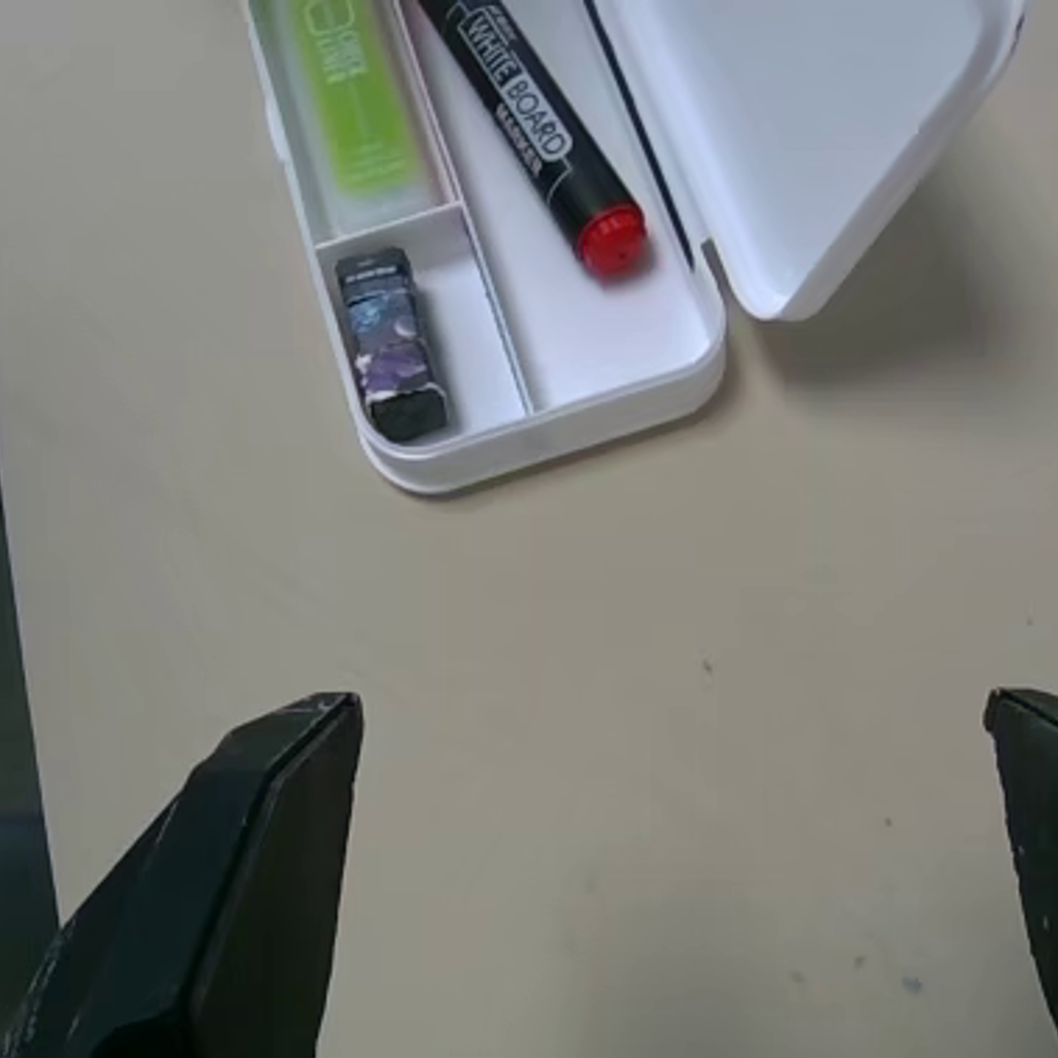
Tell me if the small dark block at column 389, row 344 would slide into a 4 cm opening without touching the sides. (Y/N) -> Y
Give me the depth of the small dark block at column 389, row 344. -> Around 24.6 cm.
